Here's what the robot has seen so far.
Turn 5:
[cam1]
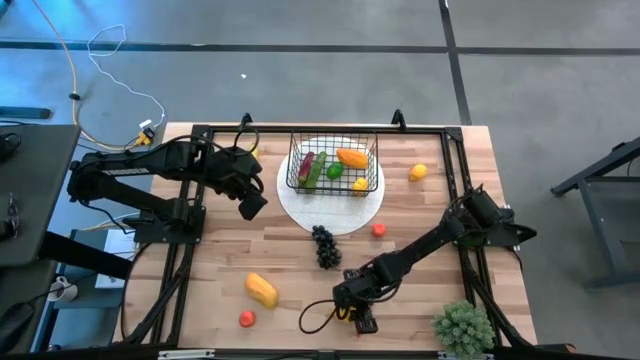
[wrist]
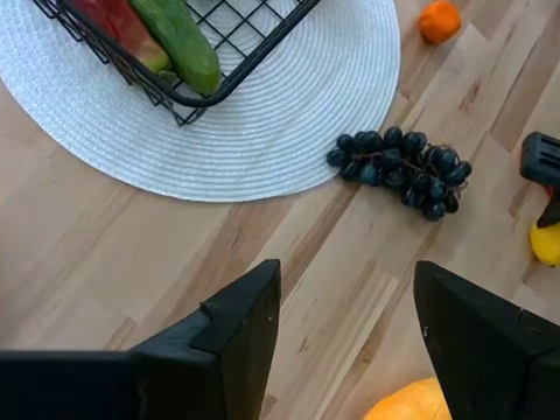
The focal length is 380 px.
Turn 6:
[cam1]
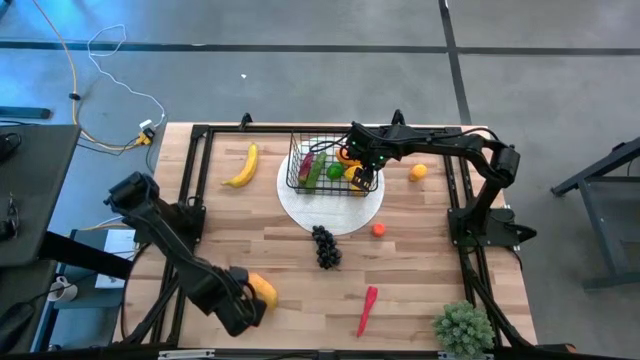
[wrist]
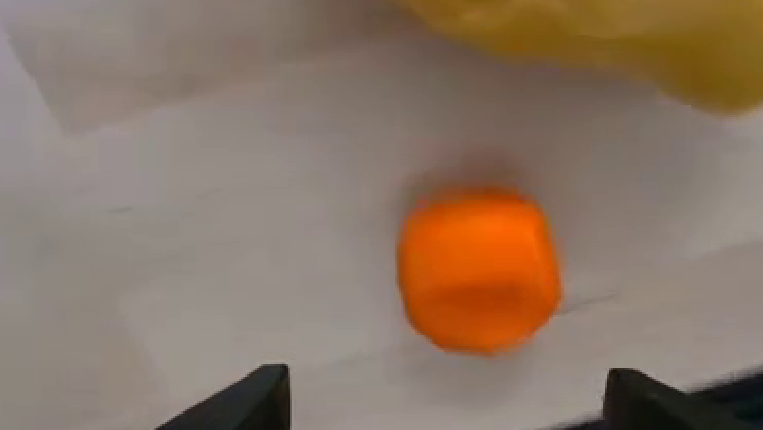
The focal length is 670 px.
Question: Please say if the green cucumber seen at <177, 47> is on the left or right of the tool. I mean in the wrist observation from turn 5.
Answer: The green cucumber seen at <177, 47>? left.

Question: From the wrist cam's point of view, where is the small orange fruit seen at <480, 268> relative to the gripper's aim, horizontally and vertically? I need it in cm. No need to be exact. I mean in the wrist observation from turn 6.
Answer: Needs 1 centimetre to the right and 0 centimetres up to point at the small orange fruit seen at <480, 268>.

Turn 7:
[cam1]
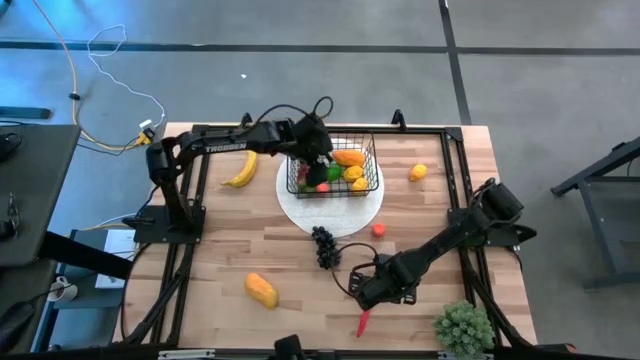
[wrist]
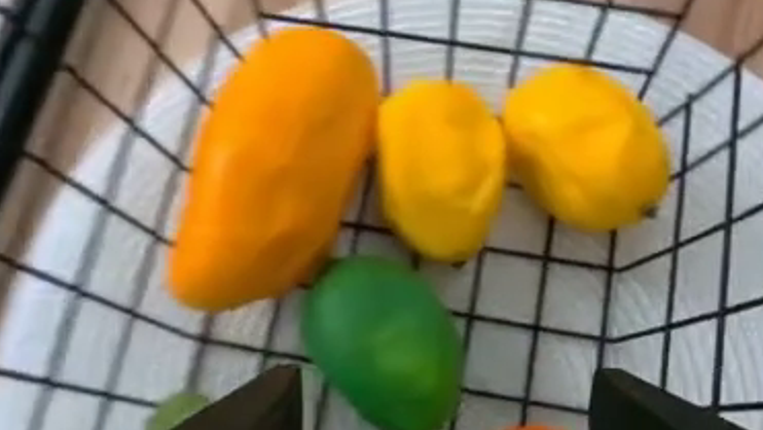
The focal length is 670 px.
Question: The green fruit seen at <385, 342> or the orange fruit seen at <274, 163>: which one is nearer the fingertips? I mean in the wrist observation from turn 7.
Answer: Go with the green fruit.

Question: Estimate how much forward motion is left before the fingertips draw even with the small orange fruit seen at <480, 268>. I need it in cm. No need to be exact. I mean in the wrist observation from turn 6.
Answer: I'd say 6 centimetres.

